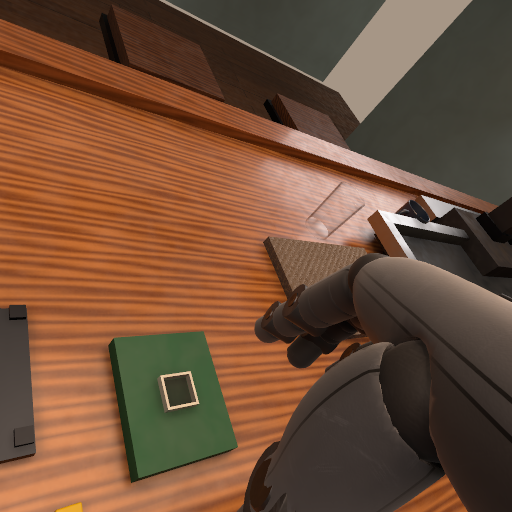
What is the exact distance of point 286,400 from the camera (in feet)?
1.991

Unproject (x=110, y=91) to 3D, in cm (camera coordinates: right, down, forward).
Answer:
(-29.4, -33.2, 79.6)

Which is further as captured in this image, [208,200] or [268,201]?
[268,201]

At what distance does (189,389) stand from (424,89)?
3889 millimetres

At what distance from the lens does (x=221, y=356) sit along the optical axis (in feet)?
1.926

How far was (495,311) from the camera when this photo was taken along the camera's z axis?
77 mm

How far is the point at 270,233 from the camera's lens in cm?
85.2

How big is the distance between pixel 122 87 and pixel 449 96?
3.424 meters

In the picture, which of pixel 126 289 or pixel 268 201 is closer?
pixel 126 289

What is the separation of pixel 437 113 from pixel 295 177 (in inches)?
119.26

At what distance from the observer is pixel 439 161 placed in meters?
3.454

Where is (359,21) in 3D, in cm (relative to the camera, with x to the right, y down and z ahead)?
(129.7, -293.8, 493.5)

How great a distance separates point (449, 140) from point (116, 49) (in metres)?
2.869

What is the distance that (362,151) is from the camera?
13.399 feet

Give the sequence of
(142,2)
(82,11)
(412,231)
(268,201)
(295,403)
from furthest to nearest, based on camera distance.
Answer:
(142,2), (82,11), (412,231), (268,201), (295,403)

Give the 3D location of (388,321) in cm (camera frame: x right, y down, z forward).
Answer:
(3.3, 1.6, 9.7)

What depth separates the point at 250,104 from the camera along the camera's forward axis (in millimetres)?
3639

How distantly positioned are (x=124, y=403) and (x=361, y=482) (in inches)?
16.68

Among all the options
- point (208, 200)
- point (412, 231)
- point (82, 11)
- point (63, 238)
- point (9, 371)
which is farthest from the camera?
point (82, 11)

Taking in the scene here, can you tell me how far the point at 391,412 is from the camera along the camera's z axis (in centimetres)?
7.9

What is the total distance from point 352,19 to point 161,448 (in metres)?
5.593

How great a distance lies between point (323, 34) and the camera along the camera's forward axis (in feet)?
16.126

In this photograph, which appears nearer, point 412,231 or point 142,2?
point 412,231
